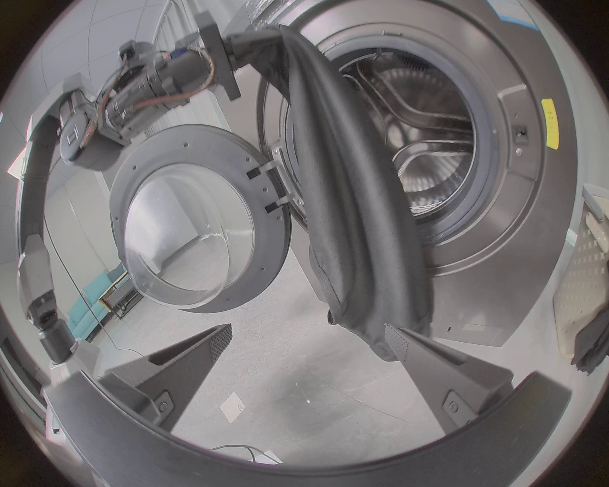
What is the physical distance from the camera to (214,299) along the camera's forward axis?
382mm

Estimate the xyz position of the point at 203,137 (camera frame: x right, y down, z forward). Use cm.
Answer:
(-19.7, -20.4, 25.5)

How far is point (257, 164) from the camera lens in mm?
301

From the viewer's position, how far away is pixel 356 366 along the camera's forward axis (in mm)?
381

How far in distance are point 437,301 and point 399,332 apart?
29.7 cm

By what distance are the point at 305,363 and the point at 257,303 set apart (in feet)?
1.382

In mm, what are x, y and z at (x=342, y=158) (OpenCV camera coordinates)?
(39, -89, 159)

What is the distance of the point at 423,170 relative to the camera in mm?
395

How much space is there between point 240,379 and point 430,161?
92.2cm

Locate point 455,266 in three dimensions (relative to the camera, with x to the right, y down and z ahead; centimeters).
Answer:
(24.6, 3.8, 21.2)

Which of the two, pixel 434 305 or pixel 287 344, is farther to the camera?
pixel 287 344

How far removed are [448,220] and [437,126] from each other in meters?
0.317

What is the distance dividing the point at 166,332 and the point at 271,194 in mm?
1213

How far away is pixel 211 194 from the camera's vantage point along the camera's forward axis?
30.2cm

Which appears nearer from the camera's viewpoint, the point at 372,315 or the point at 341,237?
the point at 341,237

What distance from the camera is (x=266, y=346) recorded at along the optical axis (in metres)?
0.547

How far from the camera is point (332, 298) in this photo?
18.8cm

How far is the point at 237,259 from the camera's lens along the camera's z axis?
0.363 metres

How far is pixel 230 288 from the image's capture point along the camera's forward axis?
1.262 feet

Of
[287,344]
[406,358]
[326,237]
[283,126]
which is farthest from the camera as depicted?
[287,344]

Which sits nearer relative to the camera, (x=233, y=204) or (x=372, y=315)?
(x=372, y=315)

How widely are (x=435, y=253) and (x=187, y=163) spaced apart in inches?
19.02

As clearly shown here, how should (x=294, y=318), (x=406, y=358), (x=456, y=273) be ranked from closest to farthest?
(x=406, y=358) < (x=456, y=273) < (x=294, y=318)
